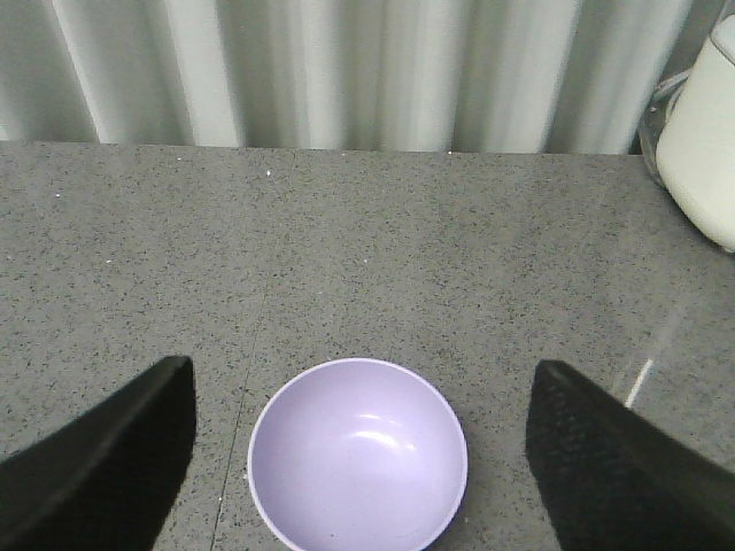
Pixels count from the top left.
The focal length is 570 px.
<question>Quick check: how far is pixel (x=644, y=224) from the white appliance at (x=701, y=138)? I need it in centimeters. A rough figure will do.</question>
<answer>10 cm</answer>
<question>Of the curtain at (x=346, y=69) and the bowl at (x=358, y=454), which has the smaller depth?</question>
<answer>the bowl</answer>
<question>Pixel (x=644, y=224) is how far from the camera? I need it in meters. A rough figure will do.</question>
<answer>0.60 m</answer>
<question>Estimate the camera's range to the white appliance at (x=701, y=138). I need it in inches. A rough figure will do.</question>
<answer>21 in</answer>
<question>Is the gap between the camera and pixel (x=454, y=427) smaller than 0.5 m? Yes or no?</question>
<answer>yes</answer>
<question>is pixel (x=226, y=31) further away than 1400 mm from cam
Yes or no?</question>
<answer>no</answer>
